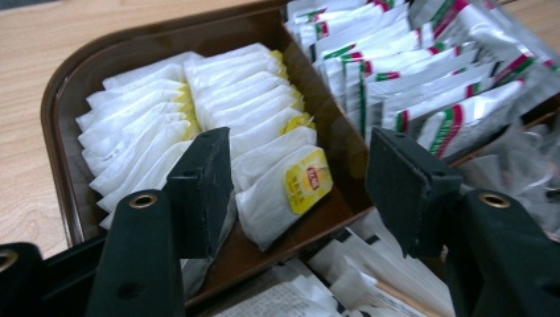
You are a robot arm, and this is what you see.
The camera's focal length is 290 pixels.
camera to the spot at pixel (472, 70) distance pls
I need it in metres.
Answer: 0.159 metres
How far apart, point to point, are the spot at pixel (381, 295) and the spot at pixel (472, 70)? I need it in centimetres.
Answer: 13.1 centimetres
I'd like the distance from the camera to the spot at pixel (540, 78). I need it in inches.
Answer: 6.0 inches
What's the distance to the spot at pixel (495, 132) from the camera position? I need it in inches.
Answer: 6.5 inches
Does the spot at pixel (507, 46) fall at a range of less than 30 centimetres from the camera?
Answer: Yes
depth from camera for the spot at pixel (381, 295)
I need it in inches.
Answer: 4.5 inches
